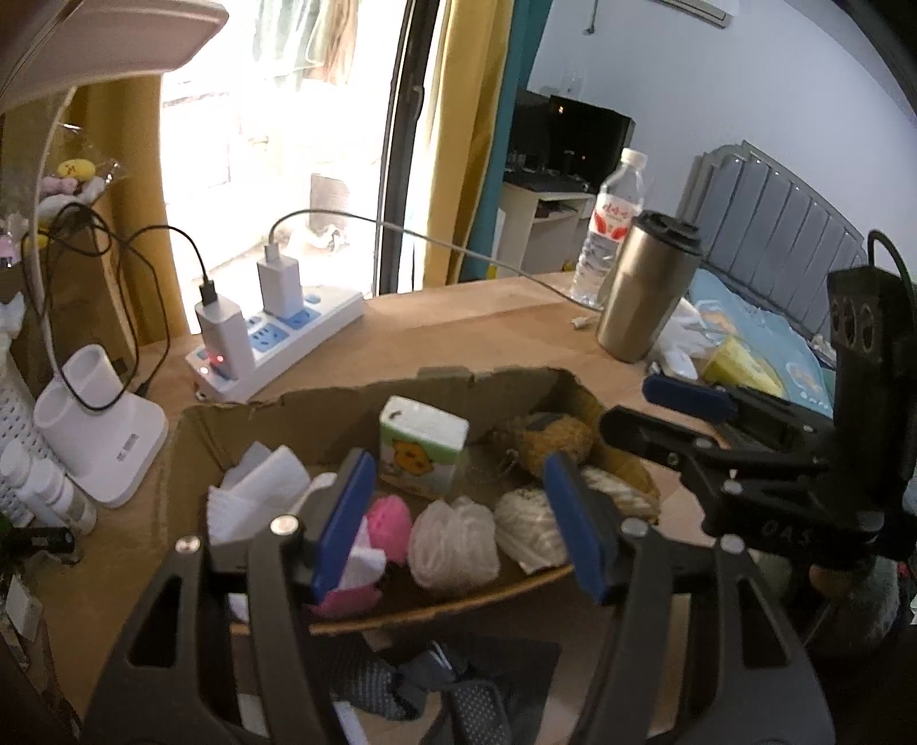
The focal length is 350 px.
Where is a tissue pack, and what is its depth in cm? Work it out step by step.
Location: (422, 444)
Edges: (378, 433), (460, 464)
Apparent size = sqrt((460 - 378)^2 + (464 - 433)^2) = 88 px
True size: about 4.8 cm
Distance = focal length * true size / apparent size = 350 * 4.8 / 88 = 19.1 cm
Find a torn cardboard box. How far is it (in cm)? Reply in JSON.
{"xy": [321, 407], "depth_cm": 19.6}
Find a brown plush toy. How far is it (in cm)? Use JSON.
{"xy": [553, 442], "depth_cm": 20.6}
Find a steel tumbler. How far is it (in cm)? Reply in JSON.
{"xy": [648, 293], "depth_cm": 31.7}
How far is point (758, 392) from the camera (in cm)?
15.4
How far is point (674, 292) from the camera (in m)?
0.309
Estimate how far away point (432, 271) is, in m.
1.000
